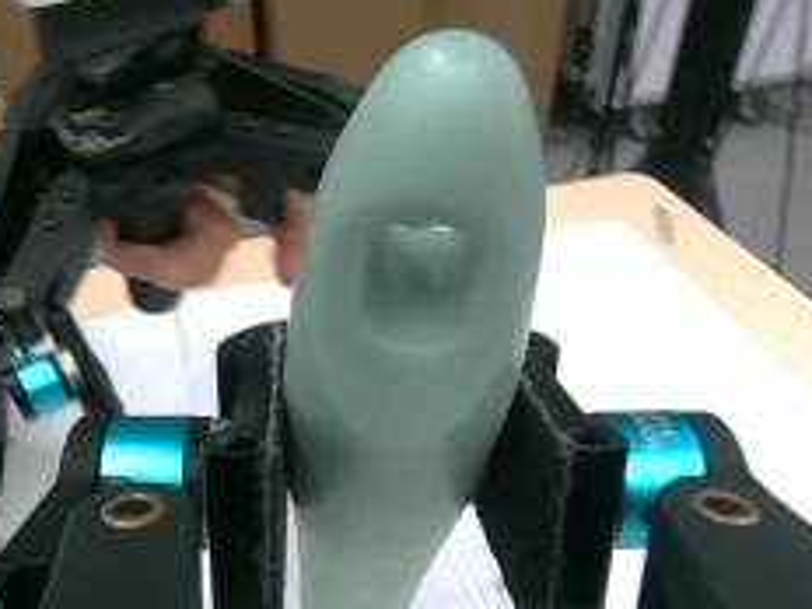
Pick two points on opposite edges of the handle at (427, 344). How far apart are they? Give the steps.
Actual size ≈ 2.5 cm
Endpoints: (292, 315), (518, 364)
Size in the image = sqrt((518 - 292)^2 + (364 - 315)^2) = 231 px
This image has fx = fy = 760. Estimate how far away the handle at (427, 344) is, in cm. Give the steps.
Depth = focal length * actual size / size in the image = 760 * 2.5 / 231 = 8.2 cm
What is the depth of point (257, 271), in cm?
64.4
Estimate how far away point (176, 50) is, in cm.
23.1
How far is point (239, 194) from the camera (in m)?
0.255
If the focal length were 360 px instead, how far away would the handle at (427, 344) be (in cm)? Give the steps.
Depth = focal length * actual size / size in the image = 360 * 2.5 / 231 = 3.9 cm
